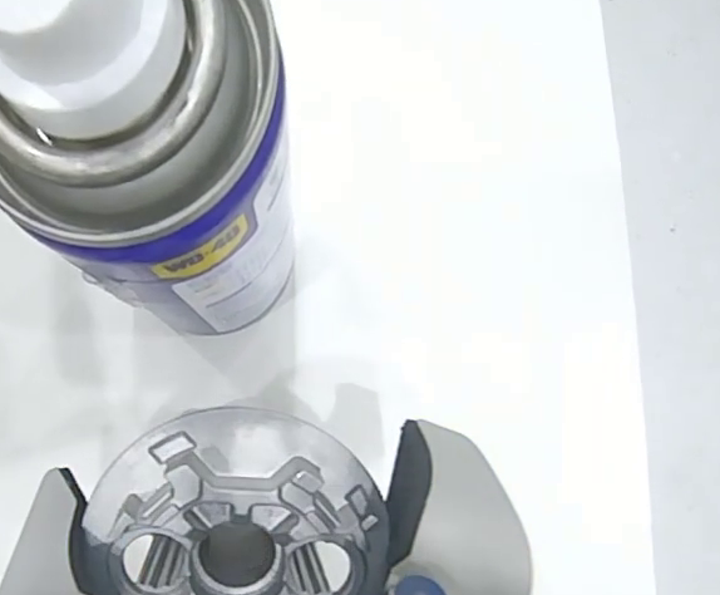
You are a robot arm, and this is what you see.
depth of the upright spray can at [131, 146]: 72 mm
point [205, 364] camera range: 168 mm
distance camera to point [706, 370]: 820 mm
camera range to point [53, 162]: 71 mm
closest between point [232, 352] and point [260, 455]: point [260, 455]
distance point [260, 455] to the upright spray can at [131, 146]: 52 mm
3D distance between point [53, 162] and point [272, 486]: 58 mm
